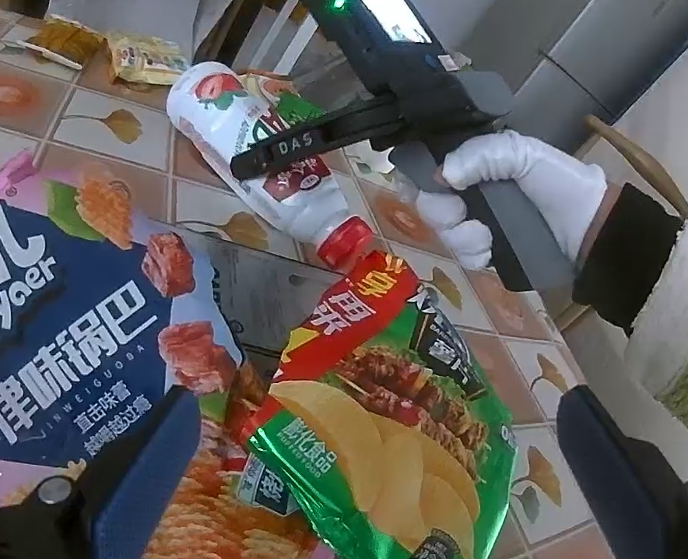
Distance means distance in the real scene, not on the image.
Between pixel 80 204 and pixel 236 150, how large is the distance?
170 mm

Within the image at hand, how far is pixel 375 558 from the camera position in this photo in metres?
0.17

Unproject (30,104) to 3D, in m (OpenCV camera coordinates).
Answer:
(-0.239, -0.129, 0.287)

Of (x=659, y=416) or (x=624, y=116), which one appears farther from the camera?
(x=624, y=116)

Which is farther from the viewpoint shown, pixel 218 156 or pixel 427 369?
pixel 218 156

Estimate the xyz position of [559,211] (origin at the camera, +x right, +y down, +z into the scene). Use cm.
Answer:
(11.8, -3.7, 24.2)

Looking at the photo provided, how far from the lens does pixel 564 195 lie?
0.784 feet

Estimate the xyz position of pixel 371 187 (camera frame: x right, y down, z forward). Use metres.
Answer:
(0.029, -0.098, 0.503)

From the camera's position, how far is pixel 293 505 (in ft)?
0.58

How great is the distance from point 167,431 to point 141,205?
0.23 meters

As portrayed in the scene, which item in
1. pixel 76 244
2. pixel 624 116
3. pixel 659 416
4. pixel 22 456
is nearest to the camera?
pixel 22 456

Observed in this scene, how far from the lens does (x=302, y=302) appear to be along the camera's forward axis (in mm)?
309

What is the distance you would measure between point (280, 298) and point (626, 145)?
1.25 meters

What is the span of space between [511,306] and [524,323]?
24mm

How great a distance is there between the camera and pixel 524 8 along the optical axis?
5.710 ft

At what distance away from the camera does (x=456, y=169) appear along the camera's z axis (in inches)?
9.59

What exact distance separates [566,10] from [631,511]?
1994 mm

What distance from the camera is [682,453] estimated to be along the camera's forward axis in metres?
1.11

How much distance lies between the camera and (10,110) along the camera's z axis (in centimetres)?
27.0

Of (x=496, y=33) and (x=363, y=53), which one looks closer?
(x=363, y=53)

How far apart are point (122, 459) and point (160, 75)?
41.3cm

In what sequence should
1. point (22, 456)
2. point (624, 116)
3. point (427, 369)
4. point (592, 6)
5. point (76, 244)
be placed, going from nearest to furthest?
point (22, 456) → point (76, 244) → point (427, 369) → point (592, 6) → point (624, 116)

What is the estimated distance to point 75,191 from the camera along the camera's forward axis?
0.16 m
